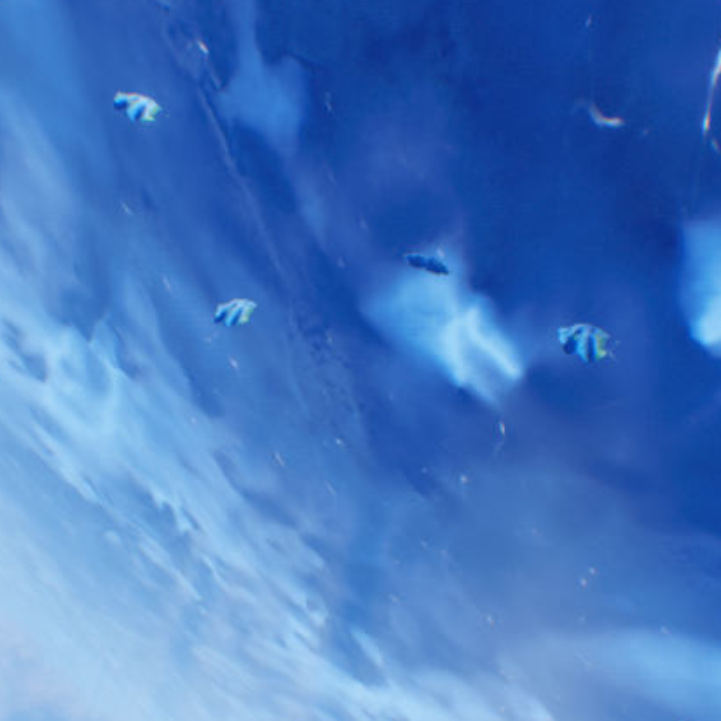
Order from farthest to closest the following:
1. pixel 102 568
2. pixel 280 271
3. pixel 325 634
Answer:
pixel 102 568 → pixel 325 634 → pixel 280 271

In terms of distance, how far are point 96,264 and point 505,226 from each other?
800 centimetres

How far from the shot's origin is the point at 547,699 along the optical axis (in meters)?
11.5

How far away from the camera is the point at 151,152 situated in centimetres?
872

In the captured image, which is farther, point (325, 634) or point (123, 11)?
point (325, 634)

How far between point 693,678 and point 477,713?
6.11m

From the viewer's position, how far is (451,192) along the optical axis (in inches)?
272

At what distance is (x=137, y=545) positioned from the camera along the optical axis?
19172mm

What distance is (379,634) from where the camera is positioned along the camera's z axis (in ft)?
44.7

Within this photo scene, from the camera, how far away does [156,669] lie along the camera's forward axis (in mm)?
30051

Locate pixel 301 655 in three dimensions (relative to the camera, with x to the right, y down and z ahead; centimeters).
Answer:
(-196, 973, 1713)

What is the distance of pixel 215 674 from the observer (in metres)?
23.9

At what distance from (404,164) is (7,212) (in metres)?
9.09

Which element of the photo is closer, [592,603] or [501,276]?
[501,276]

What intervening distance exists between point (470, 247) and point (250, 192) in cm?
325

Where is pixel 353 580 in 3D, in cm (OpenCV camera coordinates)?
(-19, 527, 1278)

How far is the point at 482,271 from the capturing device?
7216 mm

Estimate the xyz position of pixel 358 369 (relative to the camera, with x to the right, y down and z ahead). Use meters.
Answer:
(-0.07, 0.19, 9.05)

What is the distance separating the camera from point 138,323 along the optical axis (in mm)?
11339

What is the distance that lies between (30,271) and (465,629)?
12.5 m

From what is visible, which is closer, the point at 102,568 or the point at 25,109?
the point at 25,109

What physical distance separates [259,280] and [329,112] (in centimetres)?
284

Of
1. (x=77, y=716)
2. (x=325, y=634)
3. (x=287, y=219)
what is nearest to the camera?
(x=287, y=219)
